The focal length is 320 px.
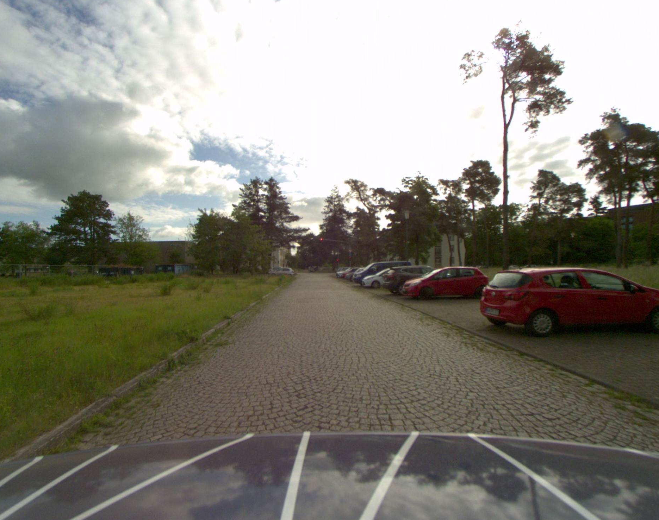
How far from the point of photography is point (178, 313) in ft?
33.8

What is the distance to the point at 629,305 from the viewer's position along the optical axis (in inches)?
282

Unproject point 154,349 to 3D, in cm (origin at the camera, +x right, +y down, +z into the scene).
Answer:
(-327, 166, 568)

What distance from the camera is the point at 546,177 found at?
72.1 m

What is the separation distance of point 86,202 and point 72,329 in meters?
75.5

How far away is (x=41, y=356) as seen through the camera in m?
5.25

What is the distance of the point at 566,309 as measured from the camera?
7038 mm

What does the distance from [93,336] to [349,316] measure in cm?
703

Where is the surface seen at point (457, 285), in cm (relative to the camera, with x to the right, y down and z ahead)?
(565, 118, 1474)

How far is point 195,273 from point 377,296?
31275 millimetres

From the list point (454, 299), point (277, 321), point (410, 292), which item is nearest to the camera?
point (277, 321)

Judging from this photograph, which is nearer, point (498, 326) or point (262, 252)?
point (498, 326)

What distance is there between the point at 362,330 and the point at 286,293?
493 inches

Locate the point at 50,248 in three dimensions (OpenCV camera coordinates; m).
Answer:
(-57.48, -2.34, 62.20)

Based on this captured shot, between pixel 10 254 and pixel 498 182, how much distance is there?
96.7 m

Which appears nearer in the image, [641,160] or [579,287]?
[579,287]

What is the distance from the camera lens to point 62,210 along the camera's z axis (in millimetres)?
61986

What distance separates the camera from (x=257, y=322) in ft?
31.5

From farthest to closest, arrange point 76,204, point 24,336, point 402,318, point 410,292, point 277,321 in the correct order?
point 76,204, point 410,292, point 402,318, point 277,321, point 24,336

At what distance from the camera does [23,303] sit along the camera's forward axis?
13650 millimetres

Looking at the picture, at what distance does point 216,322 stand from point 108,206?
8209 cm

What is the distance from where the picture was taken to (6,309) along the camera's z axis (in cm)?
1200

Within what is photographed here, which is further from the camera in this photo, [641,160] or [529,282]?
[641,160]
